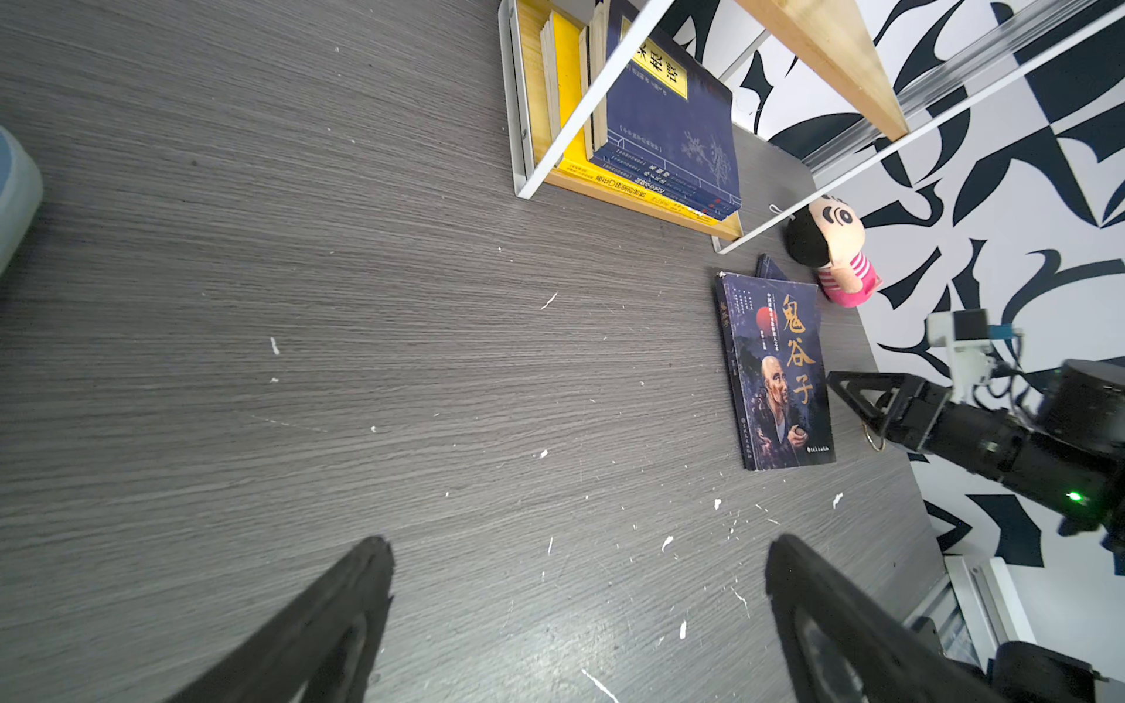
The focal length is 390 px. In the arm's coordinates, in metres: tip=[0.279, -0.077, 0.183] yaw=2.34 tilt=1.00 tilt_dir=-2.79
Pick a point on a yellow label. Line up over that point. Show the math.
Yellow label: pixel (650, 57)
Going straight down, the gripper lands at: (413, 539)
Gap right in the picture: about 0.128 m
Gap up in the picture: about 0.374 m
Picture right, in the arm's axes = (cos(yaw), sin(yaw)) = (cos(2.34), sin(2.34)) = (-0.696, 0.718)
Picture up, in the arm's axes = (-sin(yaw), cos(yaw)) = (-0.718, -0.696)
Move = gap right * picture right + gap up * picture up = 0.128 * (-0.696, 0.718) + 0.374 * (-0.718, -0.696) = (-0.358, -0.168) m
New position = tip + move = (0.279, -0.077) + (-0.358, -0.168) = (-0.079, -0.245) m
Distance to move = sqrt((-0.358)^2 + (-0.168)^2) = 0.395 m
Lined up before the move (within 0.02 m)? 0.395 >= 0.02, so no
